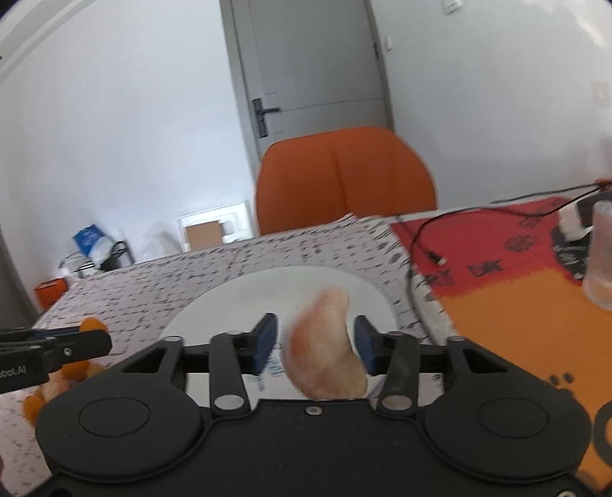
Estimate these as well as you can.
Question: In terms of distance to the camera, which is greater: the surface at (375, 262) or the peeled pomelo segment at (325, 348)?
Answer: The surface at (375, 262).

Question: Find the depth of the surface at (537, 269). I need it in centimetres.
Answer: 28.2 cm.

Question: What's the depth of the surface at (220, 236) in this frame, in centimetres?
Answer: 171.5 cm.

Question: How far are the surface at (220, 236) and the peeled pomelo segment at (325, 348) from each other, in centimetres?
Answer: 171.2 cm.

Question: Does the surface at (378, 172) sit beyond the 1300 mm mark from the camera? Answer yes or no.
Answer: No.

